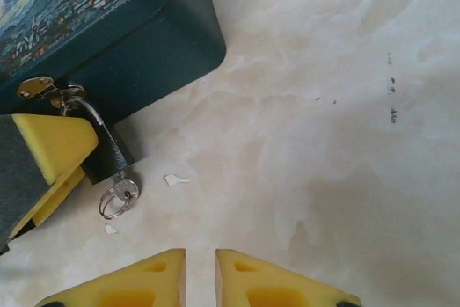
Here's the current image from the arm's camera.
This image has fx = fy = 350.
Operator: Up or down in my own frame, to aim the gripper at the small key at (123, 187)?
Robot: Down.
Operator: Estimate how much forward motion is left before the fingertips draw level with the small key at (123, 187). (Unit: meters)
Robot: Roughly 0.107 m.
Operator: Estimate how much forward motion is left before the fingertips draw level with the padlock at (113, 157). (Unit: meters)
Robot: Roughly 0.102 m.
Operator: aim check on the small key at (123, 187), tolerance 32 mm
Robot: No.
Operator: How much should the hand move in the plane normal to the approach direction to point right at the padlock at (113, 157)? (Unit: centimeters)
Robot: 4.9 cm to the left, then 2.3 cm down.
